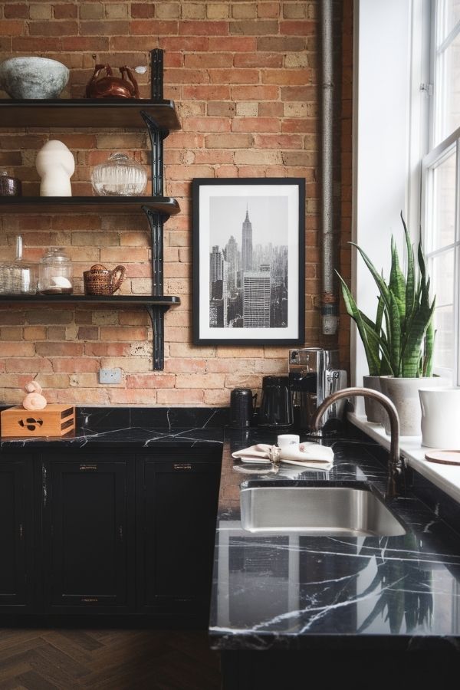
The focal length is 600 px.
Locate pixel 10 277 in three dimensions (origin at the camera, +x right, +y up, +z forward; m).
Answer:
(-1.04, 0.32, 2.84)

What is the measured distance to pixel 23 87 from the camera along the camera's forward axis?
8.91ft

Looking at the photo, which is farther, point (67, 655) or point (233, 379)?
point (233, 379)

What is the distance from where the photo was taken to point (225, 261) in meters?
2.96

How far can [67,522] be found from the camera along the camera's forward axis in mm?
2564

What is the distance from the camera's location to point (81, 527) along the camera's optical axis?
2.56m

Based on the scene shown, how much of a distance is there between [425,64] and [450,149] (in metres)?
0.57

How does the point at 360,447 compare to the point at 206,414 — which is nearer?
the point at 360,447

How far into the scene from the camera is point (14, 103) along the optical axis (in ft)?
8.79

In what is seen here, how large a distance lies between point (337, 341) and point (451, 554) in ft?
5.79

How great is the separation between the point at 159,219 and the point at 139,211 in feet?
0.34

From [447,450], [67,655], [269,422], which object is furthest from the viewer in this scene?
[269,422]

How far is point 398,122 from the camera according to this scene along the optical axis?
104 inches

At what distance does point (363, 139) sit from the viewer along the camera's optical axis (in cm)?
268

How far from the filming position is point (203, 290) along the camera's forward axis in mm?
2965

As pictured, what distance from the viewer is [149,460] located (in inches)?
101

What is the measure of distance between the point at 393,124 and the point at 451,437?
1.50 m

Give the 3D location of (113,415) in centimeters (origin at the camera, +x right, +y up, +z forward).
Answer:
(-57, -35, 296)

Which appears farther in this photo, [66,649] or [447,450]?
[66,649]

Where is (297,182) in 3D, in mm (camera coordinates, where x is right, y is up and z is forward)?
(331, 791, 2941)

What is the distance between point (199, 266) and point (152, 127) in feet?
2.26

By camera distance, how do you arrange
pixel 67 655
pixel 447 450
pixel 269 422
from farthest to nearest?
pixel 269 422 > pixel 67 655 > pixel 447 450

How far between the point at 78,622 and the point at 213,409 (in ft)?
3.63
